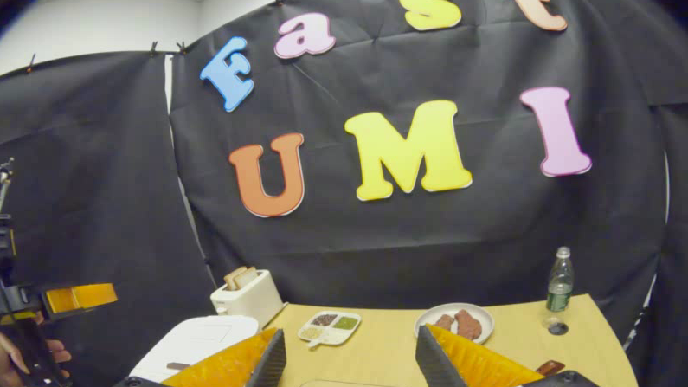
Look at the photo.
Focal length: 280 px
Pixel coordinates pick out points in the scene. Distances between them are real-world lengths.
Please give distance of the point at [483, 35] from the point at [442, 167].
22.6 inches
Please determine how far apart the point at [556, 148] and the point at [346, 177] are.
27.0 inches
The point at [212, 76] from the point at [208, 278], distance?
38.5 inches
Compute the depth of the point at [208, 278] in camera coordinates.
40.7 inches
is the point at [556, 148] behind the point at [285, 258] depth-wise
nope
